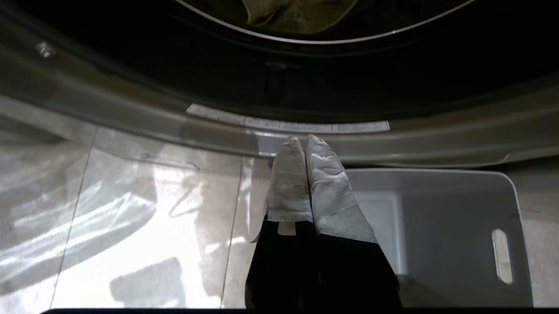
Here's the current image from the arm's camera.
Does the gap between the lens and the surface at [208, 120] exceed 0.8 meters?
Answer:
no
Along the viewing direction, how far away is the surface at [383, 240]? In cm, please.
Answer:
66.7
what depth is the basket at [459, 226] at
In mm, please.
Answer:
507
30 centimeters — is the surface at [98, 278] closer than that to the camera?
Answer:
no
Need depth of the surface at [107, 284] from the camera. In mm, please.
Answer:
576
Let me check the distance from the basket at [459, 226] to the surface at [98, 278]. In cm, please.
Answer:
71.2
